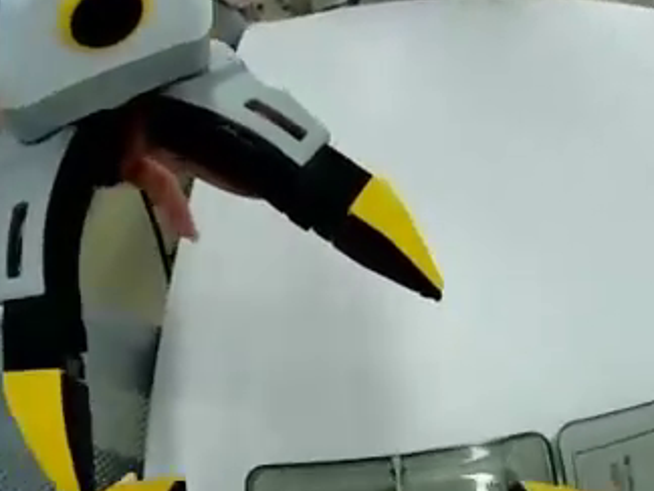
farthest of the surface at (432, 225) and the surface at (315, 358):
The surface at (432, 225)
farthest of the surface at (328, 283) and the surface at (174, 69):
The surface at (328, 283)
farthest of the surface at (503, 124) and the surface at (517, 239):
The surface at (503, 124)
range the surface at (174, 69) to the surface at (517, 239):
0.211 m
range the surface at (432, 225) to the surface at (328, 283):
0.077 m
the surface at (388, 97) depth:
0.378 m
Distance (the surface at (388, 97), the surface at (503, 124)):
0.109 m
